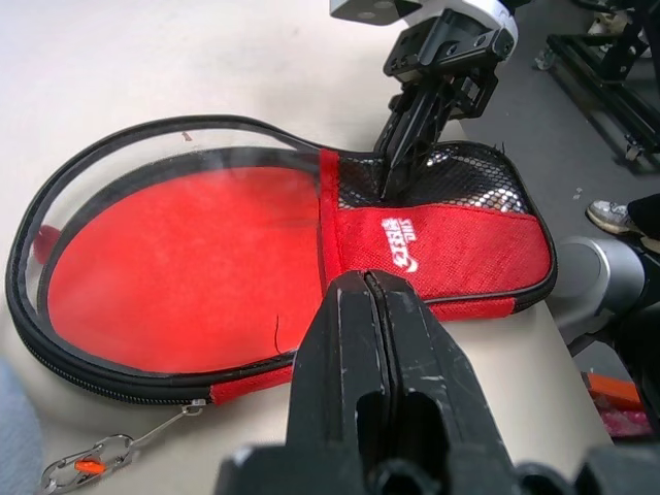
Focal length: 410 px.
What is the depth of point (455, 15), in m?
0.207
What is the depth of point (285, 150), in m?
0.265
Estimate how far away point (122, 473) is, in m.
0.163
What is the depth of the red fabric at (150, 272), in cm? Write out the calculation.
Physical size ≈ 13.0 cm
Endpoints: (53, 275), (318, 267)
Size in the image = √((318 − 53)² + (275 − 267)²) = 265 px
Distance = focal length × physical size / size in the image = 410 × 13.0 / 265 = 20.1 cm
